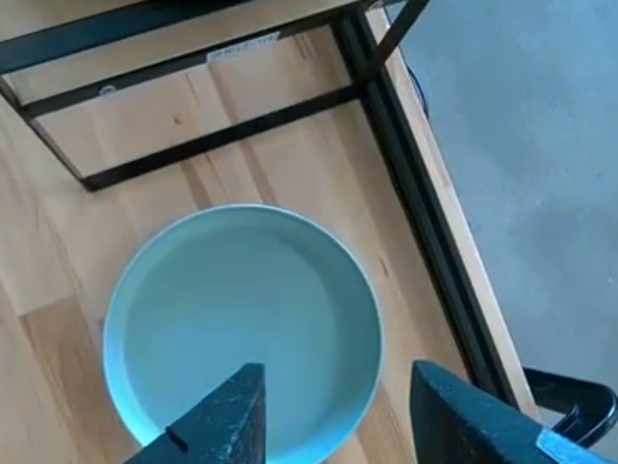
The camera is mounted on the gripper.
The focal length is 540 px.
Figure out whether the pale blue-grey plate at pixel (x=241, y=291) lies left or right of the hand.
From what I can see, left.
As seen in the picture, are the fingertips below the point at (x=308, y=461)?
No.
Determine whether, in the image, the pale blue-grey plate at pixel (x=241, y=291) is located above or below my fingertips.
In the image, the pale blue-grey plate at pixel (x=241, y=291) is above the fingertips.
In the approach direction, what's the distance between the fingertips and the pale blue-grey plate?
Around 0.260 m forward.
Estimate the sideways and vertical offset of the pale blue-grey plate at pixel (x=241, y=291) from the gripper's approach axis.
It's 0.046 m left and 0.076 m down.
